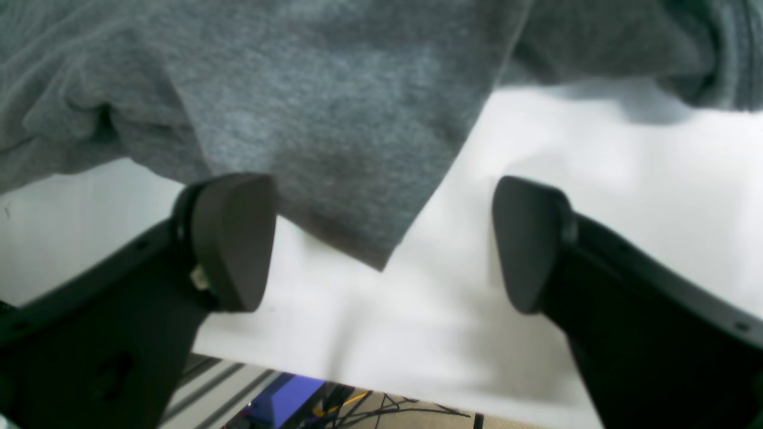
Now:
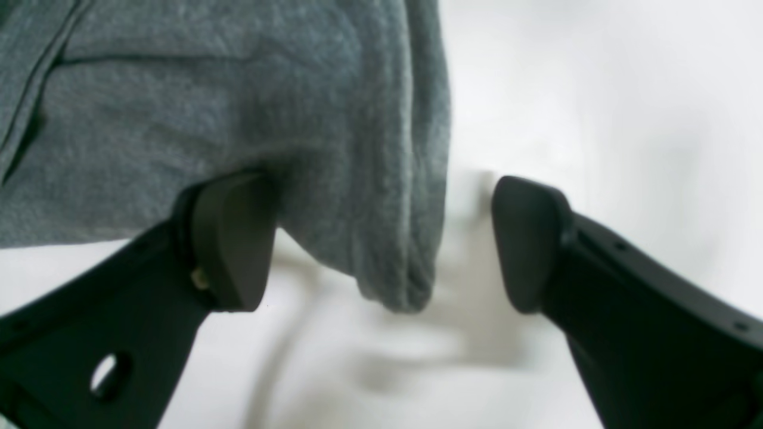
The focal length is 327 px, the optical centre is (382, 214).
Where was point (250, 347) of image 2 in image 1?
[570, 177]
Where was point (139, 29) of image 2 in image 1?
out of view
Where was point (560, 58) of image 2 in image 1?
out of view
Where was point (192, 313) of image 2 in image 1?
on the gripper
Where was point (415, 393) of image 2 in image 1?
out of view
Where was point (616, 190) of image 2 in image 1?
out of view
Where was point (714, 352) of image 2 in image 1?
on the gripper
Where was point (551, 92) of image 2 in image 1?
out of view
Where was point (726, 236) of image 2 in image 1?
out of view
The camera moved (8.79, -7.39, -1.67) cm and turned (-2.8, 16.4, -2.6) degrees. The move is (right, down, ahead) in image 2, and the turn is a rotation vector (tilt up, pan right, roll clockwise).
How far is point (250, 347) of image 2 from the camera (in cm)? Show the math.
In image 1: (570, 177)
Lens distortion: small
With the camera's turn undone = (570, 177) rotated by (2.8, -16.4, 2.6) degrees = (463, 171)
Disparity in x = 463 - 250 = 213 px
Pixels from centre = 463 - 382 = 81 px
Depth = (focal length × move right - pixels from centre × move ahead) / disparity = (327 × 8.79 - 81 × (-1.67)) / 213 = (2874.33 - (-135.27)) / 213 = 3009.6 / 213 = 14.1 cm
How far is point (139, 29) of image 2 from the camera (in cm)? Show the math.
In image 1: out of view, so can't triangulate
Estimated depth ≈ 9.9 cm
